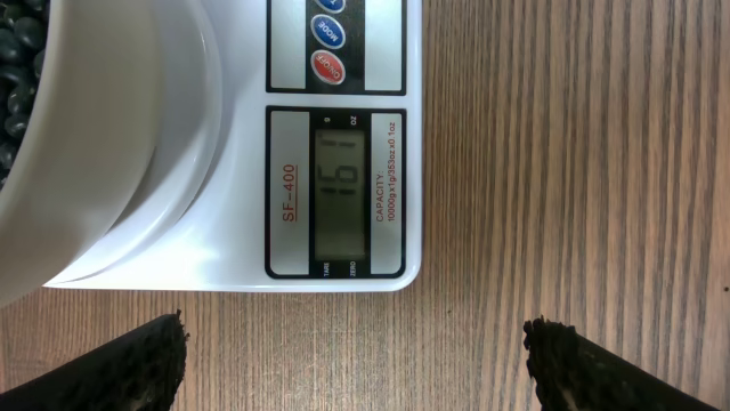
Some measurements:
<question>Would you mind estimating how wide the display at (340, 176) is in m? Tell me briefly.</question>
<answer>Around 0.020 m across.</answer>
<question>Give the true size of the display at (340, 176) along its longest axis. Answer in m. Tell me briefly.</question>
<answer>0.051 m.</answer>
